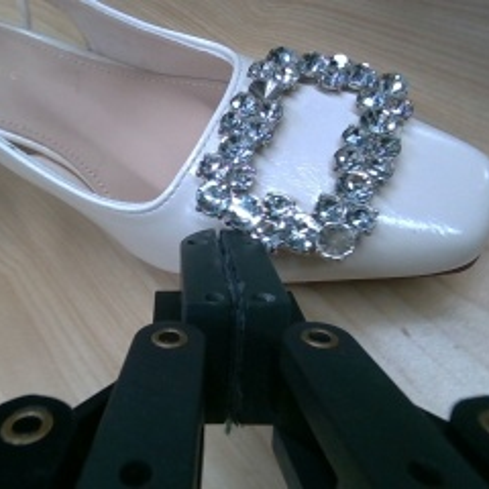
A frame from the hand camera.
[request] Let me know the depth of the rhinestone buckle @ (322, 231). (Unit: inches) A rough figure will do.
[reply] 4
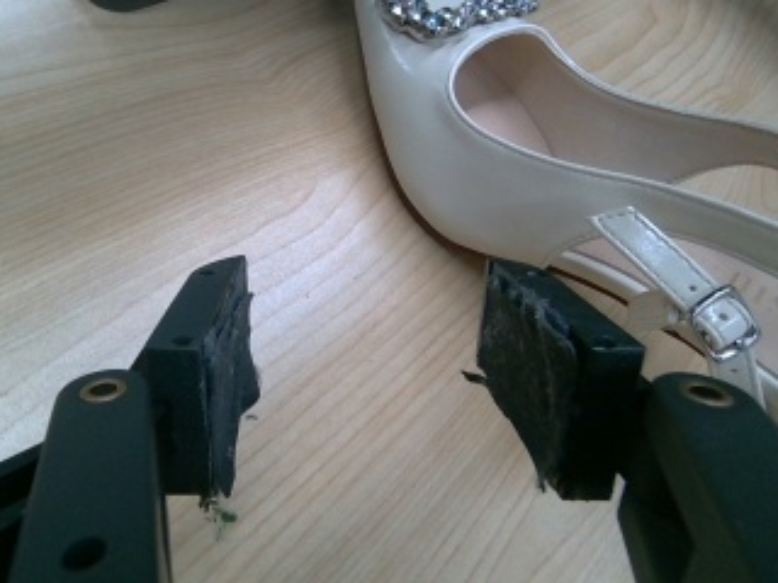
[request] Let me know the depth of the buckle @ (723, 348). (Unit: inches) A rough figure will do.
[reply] 5
